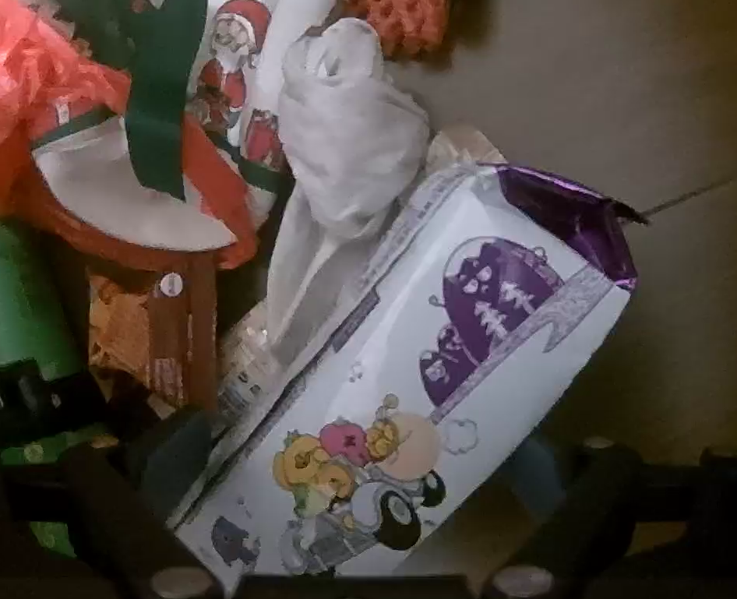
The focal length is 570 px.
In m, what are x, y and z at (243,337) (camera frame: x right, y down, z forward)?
(-0.046, 0.014, 0.212)

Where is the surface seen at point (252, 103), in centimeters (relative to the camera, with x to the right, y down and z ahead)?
(-4.1, -6.9, 19.3)

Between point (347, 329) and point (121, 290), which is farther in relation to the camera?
point (121, 290)

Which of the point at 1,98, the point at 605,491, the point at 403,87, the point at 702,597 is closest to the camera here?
the point at 702,597

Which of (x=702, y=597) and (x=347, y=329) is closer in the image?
(x=702, y=597)

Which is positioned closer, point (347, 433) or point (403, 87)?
point (347, 433)

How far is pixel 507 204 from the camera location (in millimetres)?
107

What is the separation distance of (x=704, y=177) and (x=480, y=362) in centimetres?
12.3

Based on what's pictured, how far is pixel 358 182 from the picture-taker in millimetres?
171

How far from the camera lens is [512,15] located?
0.596 ft

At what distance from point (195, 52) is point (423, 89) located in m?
0.080

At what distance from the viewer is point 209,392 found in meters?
0.211

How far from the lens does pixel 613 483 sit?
0.081 m

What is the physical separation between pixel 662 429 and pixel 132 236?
198mm

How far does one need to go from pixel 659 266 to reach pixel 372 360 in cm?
11.8

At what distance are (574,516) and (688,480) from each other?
0.092 feet

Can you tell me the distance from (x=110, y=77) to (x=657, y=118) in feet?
0.580

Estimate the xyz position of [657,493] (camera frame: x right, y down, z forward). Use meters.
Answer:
(0.047, 0.032, 0.083)

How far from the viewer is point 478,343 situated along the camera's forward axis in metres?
0.108

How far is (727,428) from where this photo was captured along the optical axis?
0.174 meters

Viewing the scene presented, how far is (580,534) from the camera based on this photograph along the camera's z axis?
0.068 m

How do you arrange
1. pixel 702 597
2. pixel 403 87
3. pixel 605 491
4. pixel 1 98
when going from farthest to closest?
pixel 403 87, pixel 1 98, pixel 605 491, pixel 702 597

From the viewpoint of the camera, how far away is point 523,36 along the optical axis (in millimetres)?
181
